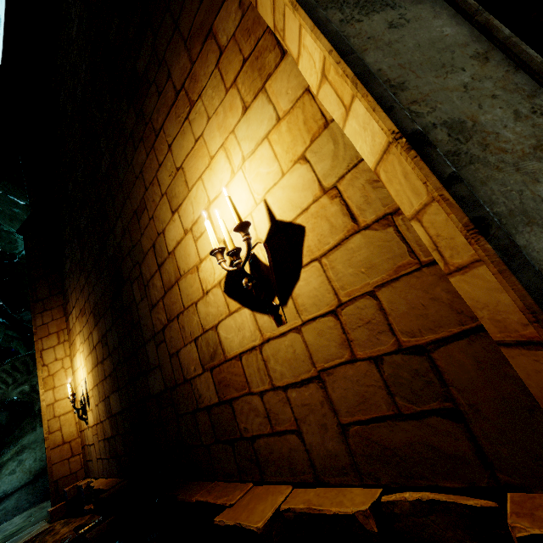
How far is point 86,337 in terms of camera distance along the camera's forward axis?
574 cm

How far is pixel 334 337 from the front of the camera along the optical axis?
1.68 meters

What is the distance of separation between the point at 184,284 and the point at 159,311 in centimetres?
70

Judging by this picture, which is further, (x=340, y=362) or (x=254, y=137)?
(x=254, y=137)

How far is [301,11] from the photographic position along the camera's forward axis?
1447 mm

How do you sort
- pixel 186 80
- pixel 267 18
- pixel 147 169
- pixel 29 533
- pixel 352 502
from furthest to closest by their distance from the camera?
pixel 29 533, pixel 147 169, pixel 186 80, pixel 267 18, pixel 352 502

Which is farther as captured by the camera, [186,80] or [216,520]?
[186,80]

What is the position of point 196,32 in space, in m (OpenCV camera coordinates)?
(-0.72, -2.28, 2.59)

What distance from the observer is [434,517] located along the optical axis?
4.12 ft

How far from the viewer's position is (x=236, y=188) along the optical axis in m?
2.26

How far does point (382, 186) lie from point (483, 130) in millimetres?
452

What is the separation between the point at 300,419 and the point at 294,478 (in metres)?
0.45

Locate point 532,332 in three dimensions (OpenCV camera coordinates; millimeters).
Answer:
(922, 214, 959)

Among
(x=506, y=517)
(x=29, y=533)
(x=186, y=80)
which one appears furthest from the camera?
(x=29, y=533)

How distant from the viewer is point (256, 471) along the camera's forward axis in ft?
7.21

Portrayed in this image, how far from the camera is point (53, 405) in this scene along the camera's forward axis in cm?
664

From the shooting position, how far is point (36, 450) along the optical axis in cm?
911

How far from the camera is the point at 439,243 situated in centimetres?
121

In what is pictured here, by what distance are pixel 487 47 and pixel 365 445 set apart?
215cm

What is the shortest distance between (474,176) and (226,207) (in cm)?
176

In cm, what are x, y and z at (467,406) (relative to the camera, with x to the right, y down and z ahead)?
(88, 61, 122)

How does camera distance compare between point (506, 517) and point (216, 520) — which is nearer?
point (506, 517)

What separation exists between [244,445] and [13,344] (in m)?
37.8
